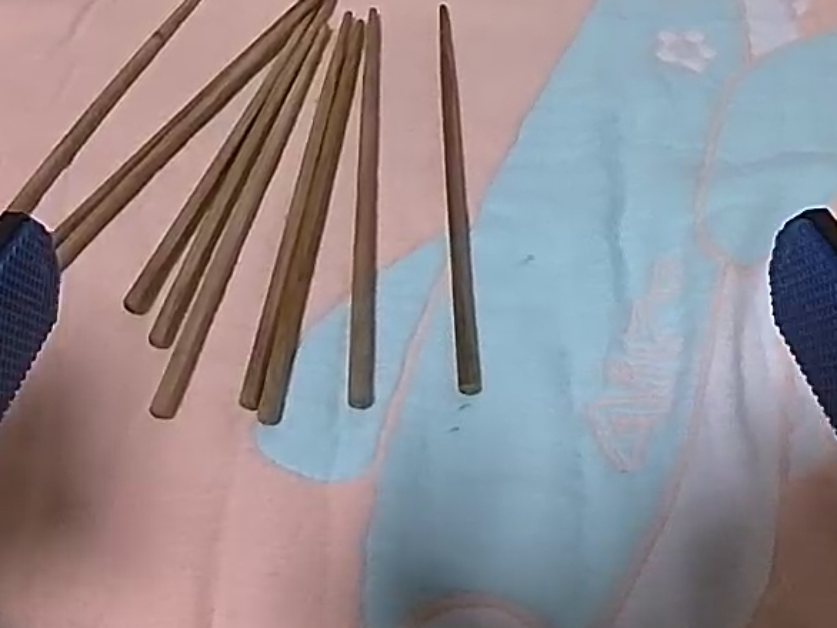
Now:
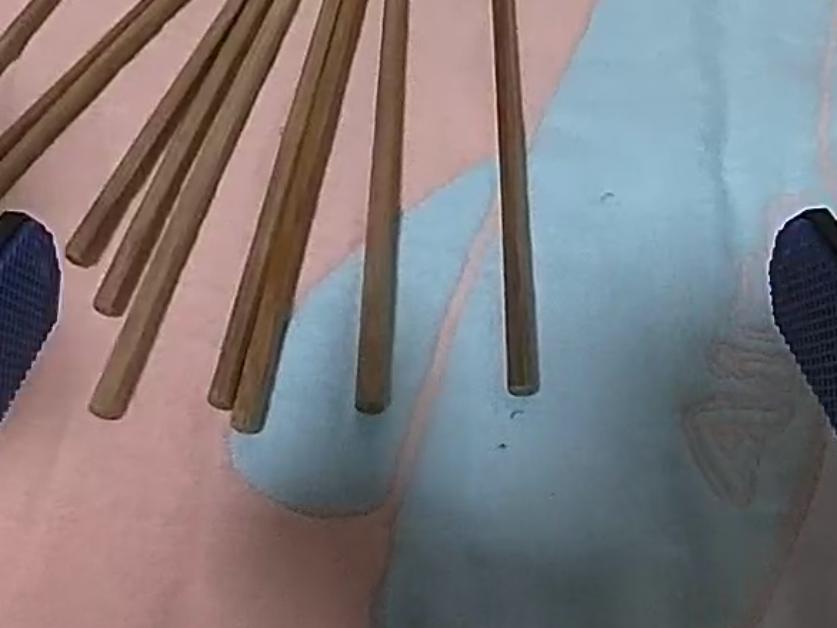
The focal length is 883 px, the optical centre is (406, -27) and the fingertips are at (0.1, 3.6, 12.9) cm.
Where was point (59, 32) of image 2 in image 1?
[101, 147]
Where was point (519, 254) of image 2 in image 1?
[465, 299]
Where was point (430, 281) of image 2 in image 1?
[398, 320]
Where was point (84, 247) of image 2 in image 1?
[138, 301]
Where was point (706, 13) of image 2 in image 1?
[609, 127]
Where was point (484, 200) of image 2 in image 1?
[437, 264]
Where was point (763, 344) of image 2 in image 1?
[647, 362]
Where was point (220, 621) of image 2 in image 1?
[250, 557]
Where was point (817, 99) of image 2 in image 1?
[696, 187]
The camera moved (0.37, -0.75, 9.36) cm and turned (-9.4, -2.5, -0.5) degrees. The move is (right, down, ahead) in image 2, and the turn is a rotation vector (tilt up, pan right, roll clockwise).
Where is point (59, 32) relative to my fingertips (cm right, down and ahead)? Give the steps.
Match in image 1: (101, 147)
Lens distortion: large, but it mostly cancels out here
Corrected for the turn = (101, 147) rotated by (9.4, 2.5, 0.5) degrees = (148, -4)
Shift in x = 148 - 59 = 89 px
Pixels from centre = 148 - 406 = -258 px
Depth = (focal length * move right - pixels from centre * move ahead) / shift = (883 * 0.37 - (-258) * 9.36) / 89 = (326.71 - (-2414.88)) / 89 = 2741.59 / 89 = 30.8 cm
Right of the camera ≈ -12.8 cm
Down from the camera ≈ 2.2 cm
From the fingertips = (right, down, depth) - fingertips = (-12.8, 2.2, 30.8) - (0.1, 3.6, 12.9) = (-12.9, -1.4, 17.9) cm
Between the fingers? no
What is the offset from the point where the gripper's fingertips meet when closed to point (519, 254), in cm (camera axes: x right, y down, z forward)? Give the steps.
Match in image 1: (465, 299)
Lens distortion: too large to triangulate
Depth ≈ 23.1 cm
Right of the camera ≈ 3.1 cm
Down from the camera ≈ 7.7 cm
From the fingertips = (right, down, depth) - fingertips = (3.1, 7.7, 23.1) - (0.1, 3.6, 12.9) = (3.0, 4.1, 10.2) cm
Between the fingers? no
